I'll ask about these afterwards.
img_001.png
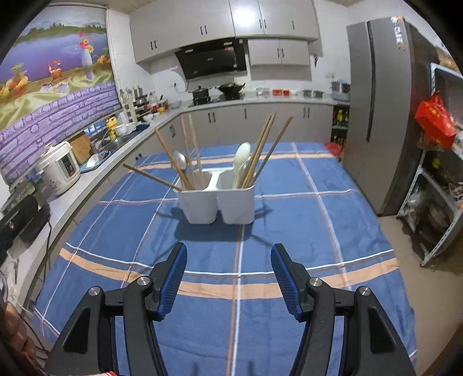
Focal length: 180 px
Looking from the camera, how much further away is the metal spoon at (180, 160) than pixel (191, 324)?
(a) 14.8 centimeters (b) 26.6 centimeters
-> a
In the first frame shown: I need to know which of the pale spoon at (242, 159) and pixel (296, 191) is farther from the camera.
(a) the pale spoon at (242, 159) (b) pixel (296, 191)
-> b
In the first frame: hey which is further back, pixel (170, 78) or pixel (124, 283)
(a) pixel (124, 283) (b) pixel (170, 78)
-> b
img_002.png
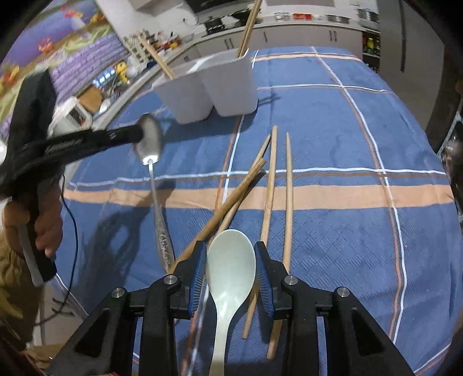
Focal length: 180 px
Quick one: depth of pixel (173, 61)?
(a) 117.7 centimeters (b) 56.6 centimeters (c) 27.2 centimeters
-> a
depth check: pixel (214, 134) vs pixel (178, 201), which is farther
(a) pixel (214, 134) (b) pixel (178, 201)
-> a
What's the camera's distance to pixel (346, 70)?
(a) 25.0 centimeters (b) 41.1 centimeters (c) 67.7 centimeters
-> a
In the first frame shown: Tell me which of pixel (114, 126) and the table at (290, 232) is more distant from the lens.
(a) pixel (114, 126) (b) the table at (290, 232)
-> a
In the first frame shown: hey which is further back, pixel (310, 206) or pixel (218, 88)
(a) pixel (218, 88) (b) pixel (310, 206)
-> a
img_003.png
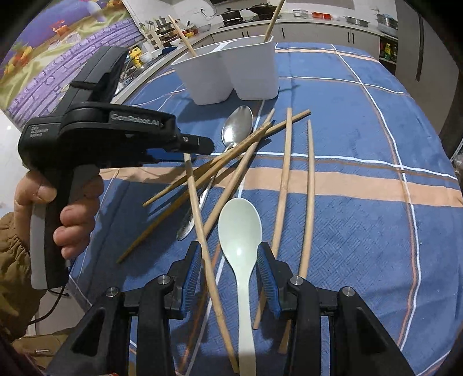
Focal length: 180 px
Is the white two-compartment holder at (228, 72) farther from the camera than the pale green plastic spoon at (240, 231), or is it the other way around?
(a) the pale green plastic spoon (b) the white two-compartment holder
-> b
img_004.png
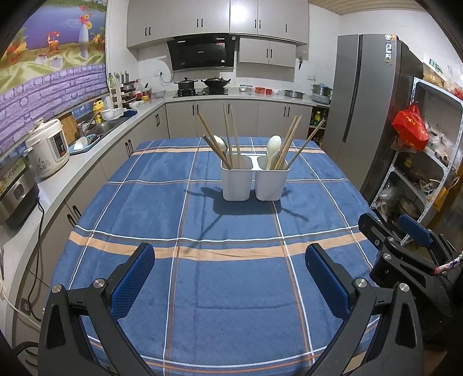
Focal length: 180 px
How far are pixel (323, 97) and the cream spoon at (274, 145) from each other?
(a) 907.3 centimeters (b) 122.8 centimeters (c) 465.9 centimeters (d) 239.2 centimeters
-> d
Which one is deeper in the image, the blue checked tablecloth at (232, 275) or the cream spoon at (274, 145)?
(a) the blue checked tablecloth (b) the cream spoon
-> b
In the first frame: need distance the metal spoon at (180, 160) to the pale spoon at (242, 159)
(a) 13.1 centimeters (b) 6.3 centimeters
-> a
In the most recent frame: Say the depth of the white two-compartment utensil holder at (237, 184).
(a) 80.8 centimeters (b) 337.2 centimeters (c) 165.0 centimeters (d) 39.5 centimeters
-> d
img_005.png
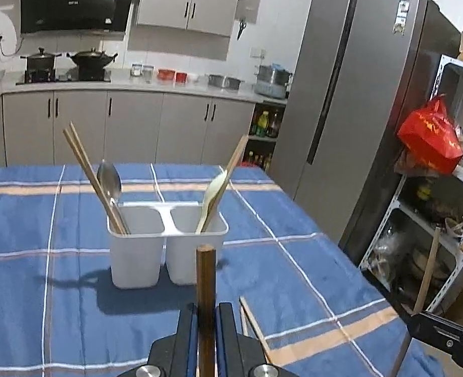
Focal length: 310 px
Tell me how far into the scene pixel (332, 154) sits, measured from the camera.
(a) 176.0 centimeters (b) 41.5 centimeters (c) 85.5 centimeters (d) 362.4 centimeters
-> a
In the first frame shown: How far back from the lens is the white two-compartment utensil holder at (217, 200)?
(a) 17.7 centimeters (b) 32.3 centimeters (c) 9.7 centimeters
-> b
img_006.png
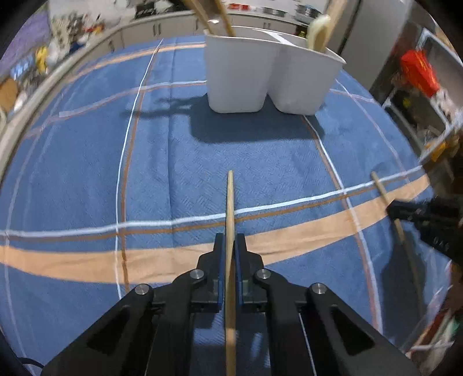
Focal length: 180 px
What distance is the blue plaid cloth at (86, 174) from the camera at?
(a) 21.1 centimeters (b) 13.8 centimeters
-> b
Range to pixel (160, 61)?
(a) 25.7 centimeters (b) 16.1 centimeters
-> a
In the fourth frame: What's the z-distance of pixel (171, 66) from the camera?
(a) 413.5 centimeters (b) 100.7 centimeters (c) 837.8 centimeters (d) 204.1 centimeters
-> d
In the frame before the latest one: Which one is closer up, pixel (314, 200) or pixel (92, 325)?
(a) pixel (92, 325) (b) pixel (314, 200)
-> a
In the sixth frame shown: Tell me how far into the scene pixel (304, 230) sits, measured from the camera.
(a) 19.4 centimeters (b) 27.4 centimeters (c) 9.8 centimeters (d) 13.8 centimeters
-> d
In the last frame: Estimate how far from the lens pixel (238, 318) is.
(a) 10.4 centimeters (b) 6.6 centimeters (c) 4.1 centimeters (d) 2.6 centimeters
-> a
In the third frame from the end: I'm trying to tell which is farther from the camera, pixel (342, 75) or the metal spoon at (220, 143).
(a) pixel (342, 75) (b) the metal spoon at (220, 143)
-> a
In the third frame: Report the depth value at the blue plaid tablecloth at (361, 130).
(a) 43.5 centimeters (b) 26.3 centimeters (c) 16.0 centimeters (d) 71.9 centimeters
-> c
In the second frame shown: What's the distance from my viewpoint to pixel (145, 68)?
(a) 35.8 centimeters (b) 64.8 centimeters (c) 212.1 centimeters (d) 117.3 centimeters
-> d
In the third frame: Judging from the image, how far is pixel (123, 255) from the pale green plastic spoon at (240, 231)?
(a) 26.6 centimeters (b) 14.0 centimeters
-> b
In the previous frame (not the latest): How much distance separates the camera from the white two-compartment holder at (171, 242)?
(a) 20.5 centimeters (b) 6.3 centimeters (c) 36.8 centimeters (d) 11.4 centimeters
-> c
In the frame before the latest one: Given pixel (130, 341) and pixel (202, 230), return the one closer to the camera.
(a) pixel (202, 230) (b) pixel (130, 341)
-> b
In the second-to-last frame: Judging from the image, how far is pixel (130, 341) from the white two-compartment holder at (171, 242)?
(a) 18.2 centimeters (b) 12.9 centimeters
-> b
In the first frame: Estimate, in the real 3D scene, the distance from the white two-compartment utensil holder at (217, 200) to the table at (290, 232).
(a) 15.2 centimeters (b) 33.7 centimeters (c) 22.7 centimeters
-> a
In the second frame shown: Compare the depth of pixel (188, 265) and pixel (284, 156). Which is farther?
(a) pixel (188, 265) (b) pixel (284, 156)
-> b
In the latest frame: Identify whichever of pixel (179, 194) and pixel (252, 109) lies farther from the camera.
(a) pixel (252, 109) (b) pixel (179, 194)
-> a
